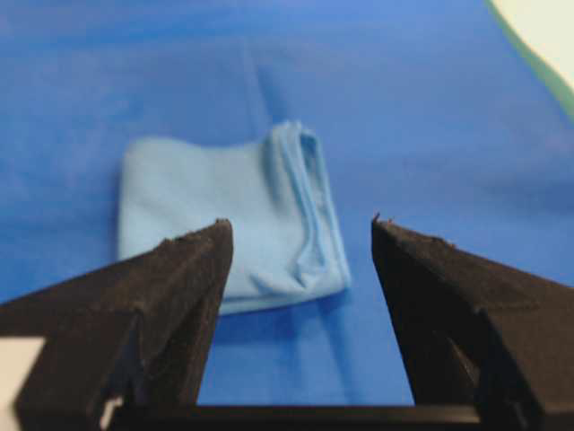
Estimate depth: the point at x=572, y=155. Answer in a sentence.

The point at x=572, y=155 has a depth from the camera of 44.4 centimeters.

By what amount is the point at x=360, y=26 deeper than the point at x=300, y=189? Answer in a sentence.

The front-to-back separation from the point at x=300, y=189 back to the point at x=360, y=26 is 12.9 centimeters.

Camera distance of the point at x=100, y=243? Answer in a sentence.

The point at x=100, y=243 has a depth from the camera of 39.6 centimeters.

distance camera the point at x=323, y=136
Answer in a sentence.

The point at x=323, y=136 is at a depth of 45.5 centimeters.

Does the gap between the lens and the point at x=67, y=266 exceed 95 centimeters? (yes/no)

No.

What's the 3D distance the point at x=67, y=266 to the point at x=323, y=136? Answer in a sentence.

From the point at x=67, y=266 to the point at x=323, y=136 it is 21.4 centimeters.

The point at x=489, y=154 is less than 80 centimeters from camera, true? (yes/no)

Yes.

